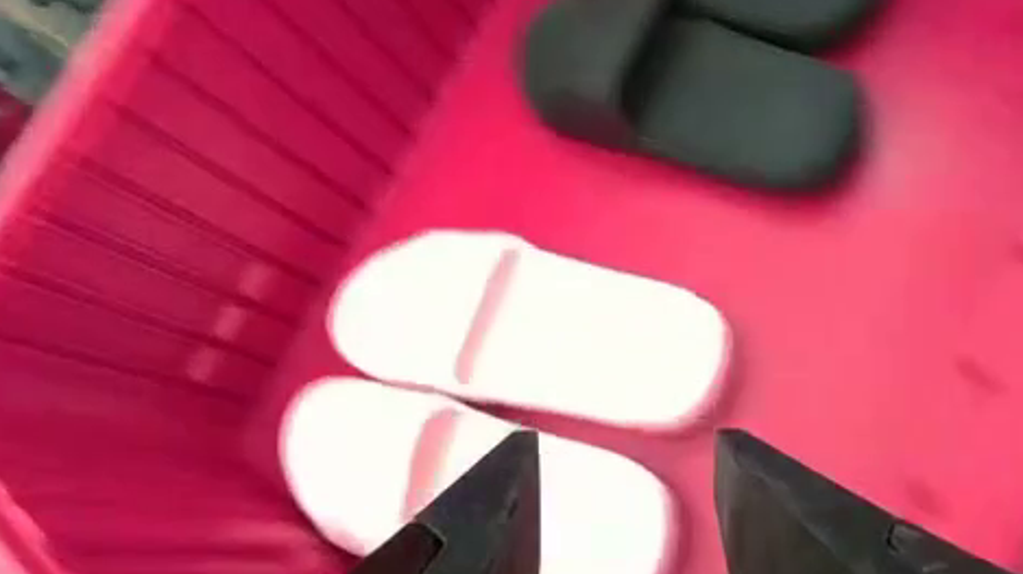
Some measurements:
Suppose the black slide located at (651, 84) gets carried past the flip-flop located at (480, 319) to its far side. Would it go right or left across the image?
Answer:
left
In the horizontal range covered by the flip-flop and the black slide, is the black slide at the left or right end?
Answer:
right
